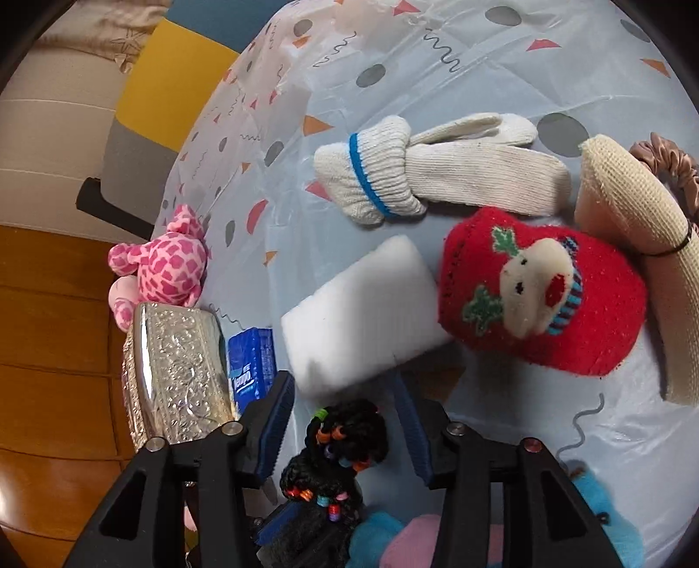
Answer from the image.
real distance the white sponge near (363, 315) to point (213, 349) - 7.0 in
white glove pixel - (437, 171)
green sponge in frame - no
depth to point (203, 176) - 17.0 in
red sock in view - yes
